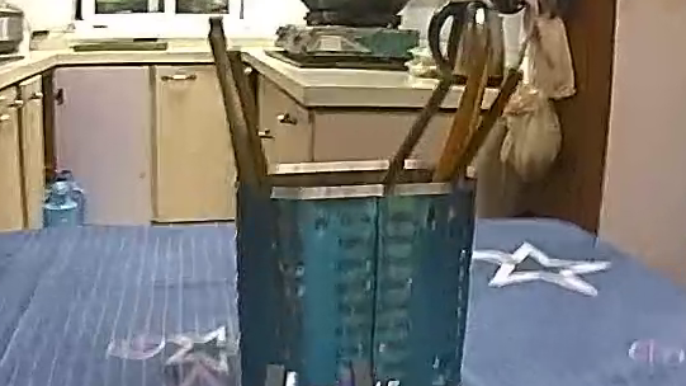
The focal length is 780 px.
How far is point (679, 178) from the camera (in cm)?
159.1
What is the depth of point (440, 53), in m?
1.883
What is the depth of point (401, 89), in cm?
172.8
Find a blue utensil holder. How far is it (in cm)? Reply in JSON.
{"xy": [348, 272], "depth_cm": 44.9}
